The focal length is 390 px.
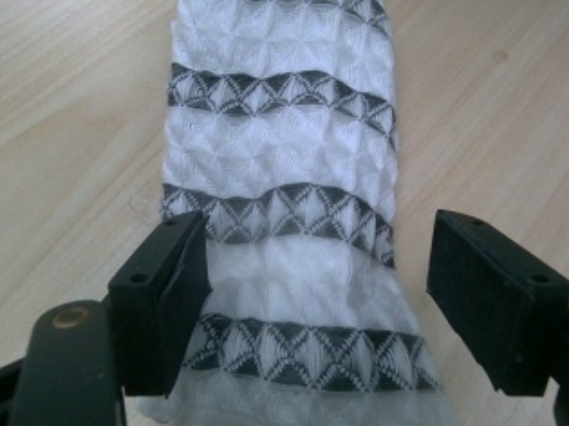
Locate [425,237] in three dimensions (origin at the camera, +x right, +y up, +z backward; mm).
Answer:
(46, -8, -129)

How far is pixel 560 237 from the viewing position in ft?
0.427

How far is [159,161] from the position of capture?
0.442ft

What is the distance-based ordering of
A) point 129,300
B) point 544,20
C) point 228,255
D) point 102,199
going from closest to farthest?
1. point 129,300
2. point 228,255
3. point 102,199
4. point 544,20

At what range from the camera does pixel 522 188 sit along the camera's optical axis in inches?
5.35

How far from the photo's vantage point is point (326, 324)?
8.7 cm

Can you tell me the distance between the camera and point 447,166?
0.138m

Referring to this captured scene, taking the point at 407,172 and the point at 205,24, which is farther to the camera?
the point at 407,172

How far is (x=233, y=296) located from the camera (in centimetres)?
9.8

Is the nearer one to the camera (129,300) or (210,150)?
(129,300)

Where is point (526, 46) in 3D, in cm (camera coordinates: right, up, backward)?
(9.7, 6.7, -15.8)

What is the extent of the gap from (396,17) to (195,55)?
0.093 metres

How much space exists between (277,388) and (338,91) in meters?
0.080

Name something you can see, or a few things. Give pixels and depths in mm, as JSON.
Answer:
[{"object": "folded white cloth", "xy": [286, 148], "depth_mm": 103}]

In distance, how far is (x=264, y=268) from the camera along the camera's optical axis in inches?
3.84

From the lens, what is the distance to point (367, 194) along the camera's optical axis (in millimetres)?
108

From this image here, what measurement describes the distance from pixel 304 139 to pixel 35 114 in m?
0.103

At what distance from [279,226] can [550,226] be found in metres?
0.096
